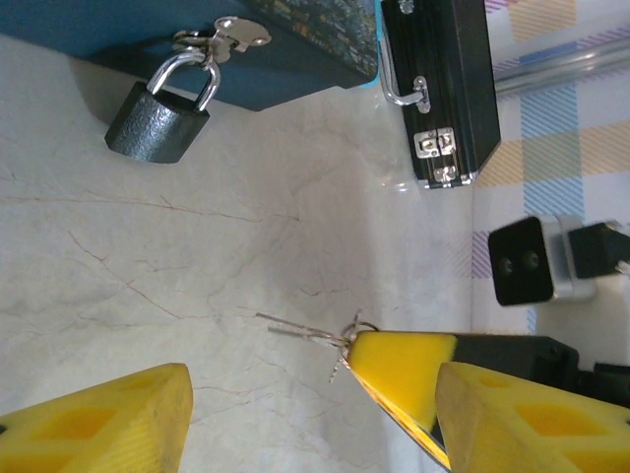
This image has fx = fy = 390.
Q1. Estimate how far from the lens the silver hasp at (234,34) is. Measure in cm. Return JSON.
A1. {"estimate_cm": 13.0}

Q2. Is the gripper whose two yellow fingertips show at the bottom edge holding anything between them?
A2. No, the space between its two fingertips is empty.

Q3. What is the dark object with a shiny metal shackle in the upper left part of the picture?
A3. A padlock

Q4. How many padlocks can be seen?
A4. One

